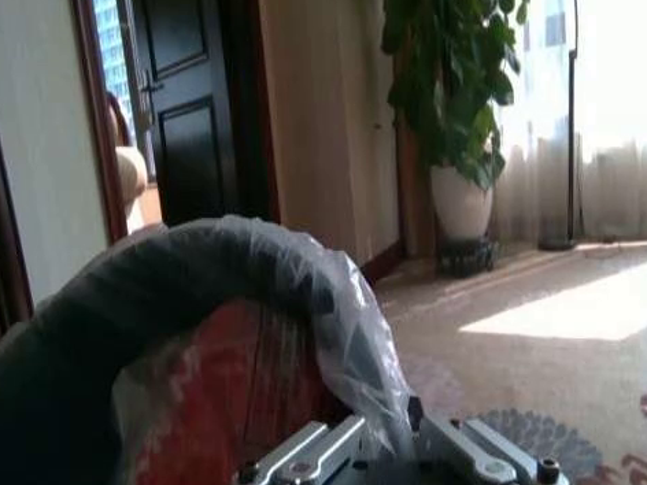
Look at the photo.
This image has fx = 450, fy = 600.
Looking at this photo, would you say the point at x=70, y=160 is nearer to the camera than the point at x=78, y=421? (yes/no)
no
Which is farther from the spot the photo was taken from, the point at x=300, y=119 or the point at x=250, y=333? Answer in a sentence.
It would be the point at x=300, y=119.
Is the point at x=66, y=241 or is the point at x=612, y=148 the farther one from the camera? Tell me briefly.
The point at x=612, y=148, I'd say.
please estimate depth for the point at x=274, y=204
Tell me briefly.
7.6 ft or so.
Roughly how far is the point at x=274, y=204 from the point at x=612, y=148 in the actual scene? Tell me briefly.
6.1 ft or so.
